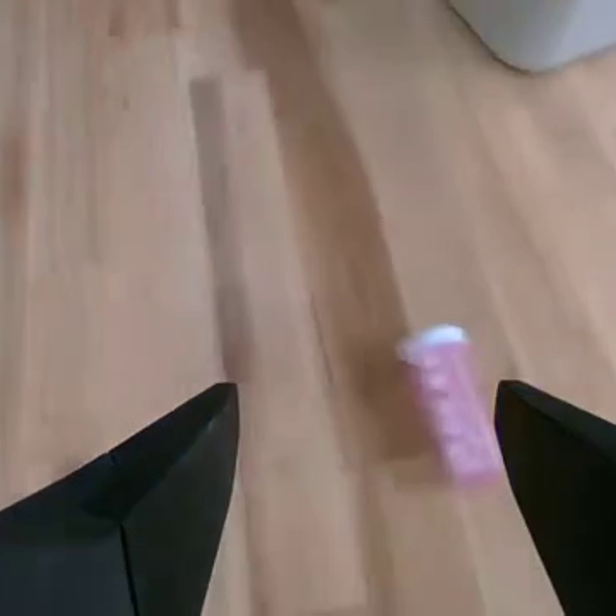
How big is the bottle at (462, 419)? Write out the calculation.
Real size ≈ 6.8 cm
Edges: (428, 330), (485, 478)
Apparent size = sqrt((485 - 428)^2 + (478 - 330)^2) = 159 px
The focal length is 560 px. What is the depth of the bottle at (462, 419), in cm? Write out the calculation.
Distance = focal length * real size / apparent size = 560 * 6.8 / 159 = 23.9 cm
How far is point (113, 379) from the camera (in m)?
0.24
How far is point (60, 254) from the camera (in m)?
0.27
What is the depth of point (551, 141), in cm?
30.7
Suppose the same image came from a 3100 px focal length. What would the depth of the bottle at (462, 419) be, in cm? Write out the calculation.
Distance = focal length * real size / apparent size = 3100 * 6.8 / 159 = 132.6 cm
